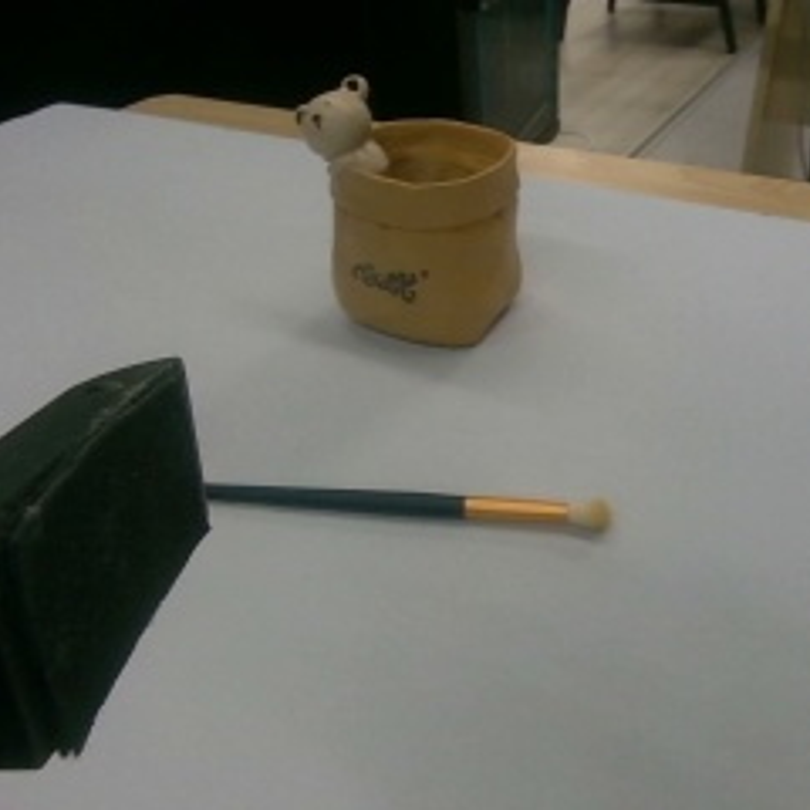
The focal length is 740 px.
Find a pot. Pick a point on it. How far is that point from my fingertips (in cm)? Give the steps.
Where the fingertips would meet: at (553, 461), depth ≈ 11.2 cm
Pot: at (426, 237), depth ≈ 28.8 cm
Ahead = object depth - fingertip depth = 28.8 - 11.2 = 17.6 cm
Right of the fingertips ≈ -3.5 cm
Down from the fingertips ≈ -7.5 cm
Distance = sqrt(ahead^2 + right^2 + down^2) = sqrt(17.6^2 + (-3.5)^2 + (-7.5)^2) = 19.4 cm
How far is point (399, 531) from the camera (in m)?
0.24
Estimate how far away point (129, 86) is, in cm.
138.3
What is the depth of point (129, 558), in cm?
7.6
